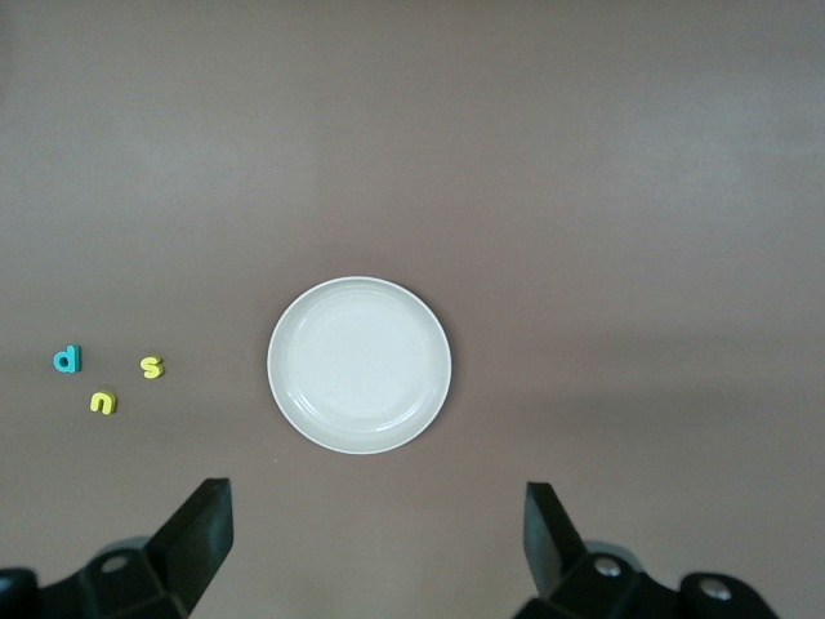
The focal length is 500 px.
How much space is there between your fingertips and the plate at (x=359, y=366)?
=> 397 mm
